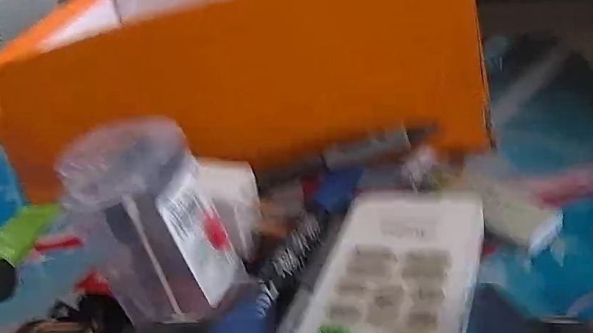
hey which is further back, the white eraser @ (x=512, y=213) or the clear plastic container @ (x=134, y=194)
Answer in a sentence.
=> The white eraser lies farther out.
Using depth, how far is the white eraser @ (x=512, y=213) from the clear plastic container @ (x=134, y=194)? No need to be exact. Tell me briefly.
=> Roughly 147 mm in a straight line.
